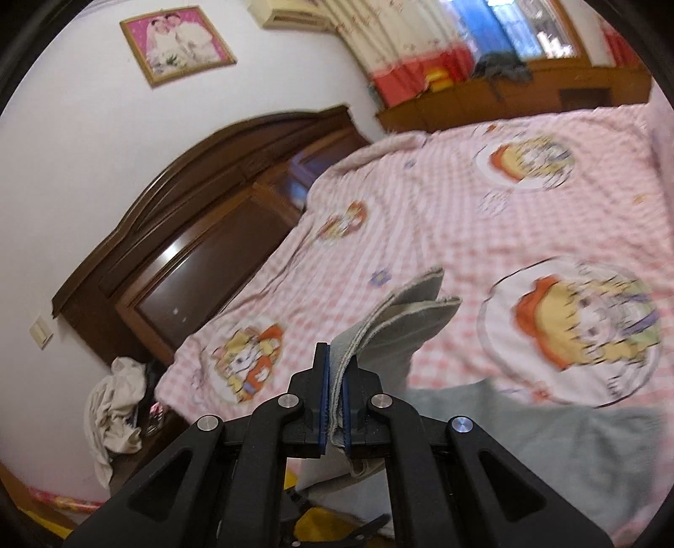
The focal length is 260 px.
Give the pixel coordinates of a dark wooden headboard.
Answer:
[177,236]

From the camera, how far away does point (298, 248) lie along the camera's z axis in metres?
0.951

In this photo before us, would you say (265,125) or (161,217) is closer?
(161,217)

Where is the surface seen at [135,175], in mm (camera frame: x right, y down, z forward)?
(-829, -442, 757)

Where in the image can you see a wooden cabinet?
(527, 97)

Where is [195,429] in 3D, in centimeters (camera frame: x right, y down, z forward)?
(-4.4, 4.5, 6.3)

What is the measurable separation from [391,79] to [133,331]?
2.660 meters

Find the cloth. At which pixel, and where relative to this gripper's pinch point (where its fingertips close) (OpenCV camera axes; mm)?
(527,441), offset (211, 141, 62)

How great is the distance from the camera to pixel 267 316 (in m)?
0.690

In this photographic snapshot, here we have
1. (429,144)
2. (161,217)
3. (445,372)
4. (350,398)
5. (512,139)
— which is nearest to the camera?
(350,398)

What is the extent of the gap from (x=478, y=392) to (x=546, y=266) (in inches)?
10.78

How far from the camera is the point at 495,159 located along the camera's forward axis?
655 mm

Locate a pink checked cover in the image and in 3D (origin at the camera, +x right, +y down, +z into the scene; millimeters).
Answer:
[442,219], at (283, -172, 650)

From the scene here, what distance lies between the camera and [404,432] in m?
0.064

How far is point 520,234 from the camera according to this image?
0.455 m

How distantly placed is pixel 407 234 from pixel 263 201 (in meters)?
0.659

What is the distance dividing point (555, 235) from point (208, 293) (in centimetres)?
99.5

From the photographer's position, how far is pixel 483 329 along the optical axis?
36.3cm

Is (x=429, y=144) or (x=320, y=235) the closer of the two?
(x=320, y=235)

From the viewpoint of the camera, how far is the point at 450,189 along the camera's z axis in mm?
735

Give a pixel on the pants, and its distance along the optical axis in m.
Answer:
[403, 320], 0.127 m

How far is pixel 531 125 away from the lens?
0.652m
